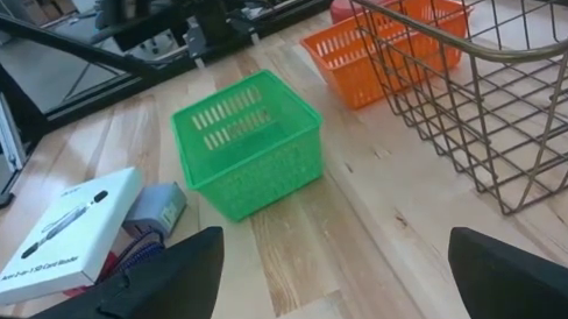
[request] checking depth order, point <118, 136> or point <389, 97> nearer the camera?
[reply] point <389, 97>
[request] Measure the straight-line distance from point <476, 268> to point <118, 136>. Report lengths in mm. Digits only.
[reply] 557
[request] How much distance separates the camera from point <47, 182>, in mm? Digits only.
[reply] 522
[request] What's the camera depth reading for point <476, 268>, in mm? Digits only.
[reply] 89
